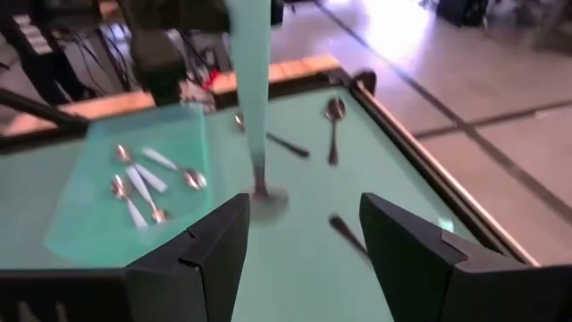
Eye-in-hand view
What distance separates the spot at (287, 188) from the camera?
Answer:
Roughly 44 centimeters.
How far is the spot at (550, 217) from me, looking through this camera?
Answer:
Roughly 135 centimeters from the viewpoint.
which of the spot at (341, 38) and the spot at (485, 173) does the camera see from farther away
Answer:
That would be the spot at (341, 38).
